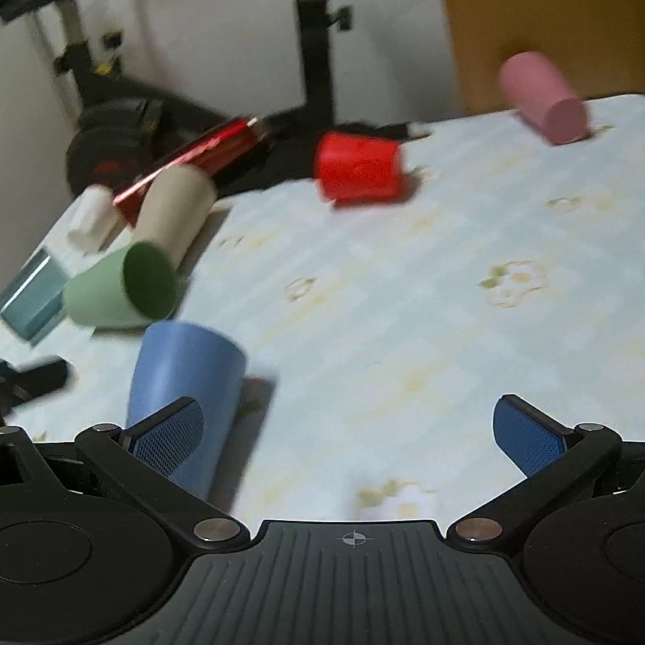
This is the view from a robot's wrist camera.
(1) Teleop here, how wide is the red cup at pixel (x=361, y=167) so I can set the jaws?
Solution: 7.0 cm.
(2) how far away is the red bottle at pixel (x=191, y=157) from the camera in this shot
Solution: 44.4 cm.
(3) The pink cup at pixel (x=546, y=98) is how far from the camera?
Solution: 35.5 cm.
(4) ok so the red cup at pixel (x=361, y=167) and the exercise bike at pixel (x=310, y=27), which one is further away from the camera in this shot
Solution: The exercise bike.
